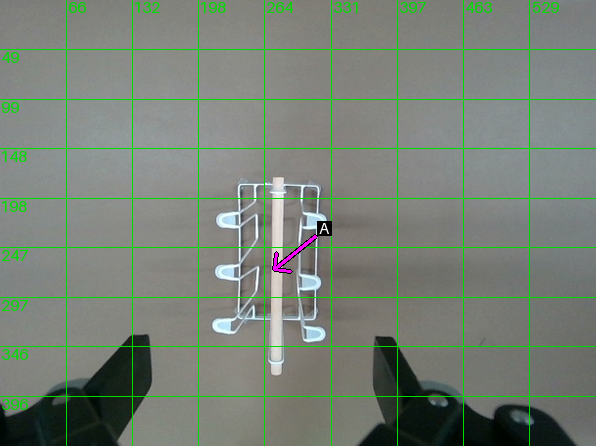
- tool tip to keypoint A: 29.9 centimetres
